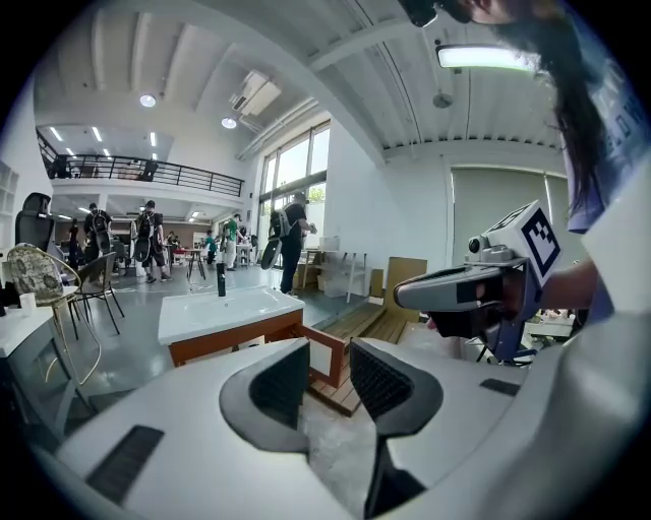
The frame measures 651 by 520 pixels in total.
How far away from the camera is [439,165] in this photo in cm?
185.4

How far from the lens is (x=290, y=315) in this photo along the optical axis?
2.259 ft

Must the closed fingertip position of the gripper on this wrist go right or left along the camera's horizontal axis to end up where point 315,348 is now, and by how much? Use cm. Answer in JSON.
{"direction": "left", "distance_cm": 6.2}

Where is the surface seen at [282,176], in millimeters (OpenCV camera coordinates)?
(-1470, -2813, 4546)

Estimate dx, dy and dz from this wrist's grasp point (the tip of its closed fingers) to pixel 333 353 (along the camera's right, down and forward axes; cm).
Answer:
(1.8, 35.6, 51.2)

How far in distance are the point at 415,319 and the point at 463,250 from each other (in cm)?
127.4

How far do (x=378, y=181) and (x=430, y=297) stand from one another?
288.9 centimetres

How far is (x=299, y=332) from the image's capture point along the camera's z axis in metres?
0.729

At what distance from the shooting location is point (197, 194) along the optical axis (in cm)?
438.6

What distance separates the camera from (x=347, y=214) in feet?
9.490

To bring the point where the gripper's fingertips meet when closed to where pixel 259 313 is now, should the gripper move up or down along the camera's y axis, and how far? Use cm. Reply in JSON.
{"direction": "down", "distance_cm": 15.5}

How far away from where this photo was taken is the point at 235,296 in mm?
758

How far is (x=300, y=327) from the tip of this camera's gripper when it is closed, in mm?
687

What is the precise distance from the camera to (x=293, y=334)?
2.522ft

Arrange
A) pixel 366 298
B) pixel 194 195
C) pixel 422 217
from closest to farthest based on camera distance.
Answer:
1. pixel 422 217
2. pixel 366 298
3. pixel 194 195

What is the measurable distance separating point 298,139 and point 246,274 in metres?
4.397

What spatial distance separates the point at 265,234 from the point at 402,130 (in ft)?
15.912

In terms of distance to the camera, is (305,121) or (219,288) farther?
(305,121)

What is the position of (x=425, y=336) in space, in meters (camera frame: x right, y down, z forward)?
(1.271, 0.971, 1.674)

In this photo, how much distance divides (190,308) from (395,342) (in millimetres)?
1769

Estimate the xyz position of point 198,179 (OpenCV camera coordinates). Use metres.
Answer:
(-4.818, -3.115, 4.361)

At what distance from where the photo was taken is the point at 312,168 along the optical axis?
3766 millimetres

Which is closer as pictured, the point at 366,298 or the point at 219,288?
the point at 219,288

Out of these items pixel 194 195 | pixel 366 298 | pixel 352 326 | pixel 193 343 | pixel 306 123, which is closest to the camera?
pixel 193 343

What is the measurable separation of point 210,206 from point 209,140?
2.700 m

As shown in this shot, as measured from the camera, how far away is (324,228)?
322.2 centimetres
